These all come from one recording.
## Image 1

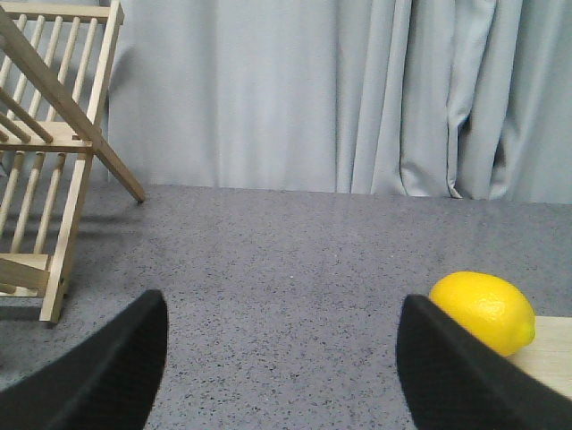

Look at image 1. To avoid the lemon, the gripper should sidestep left.
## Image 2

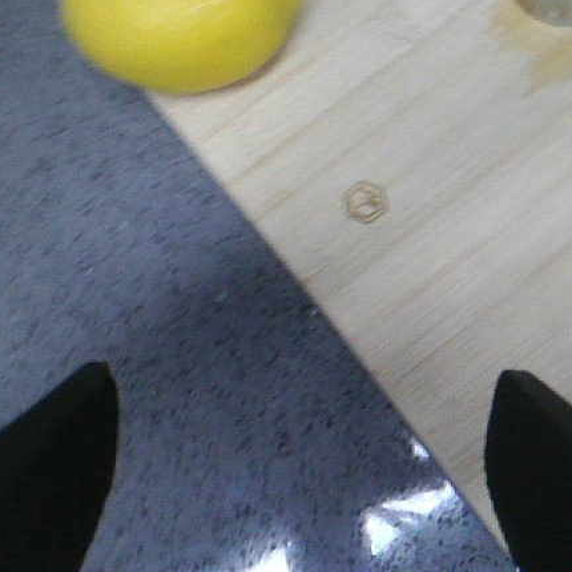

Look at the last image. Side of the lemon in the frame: left.
